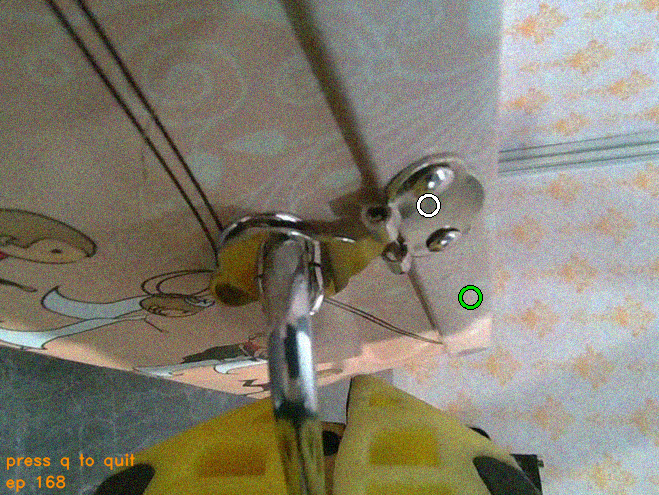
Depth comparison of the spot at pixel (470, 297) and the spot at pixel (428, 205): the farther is the spot at pixel (470, 297).
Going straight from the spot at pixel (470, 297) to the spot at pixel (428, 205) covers 3.9cm.
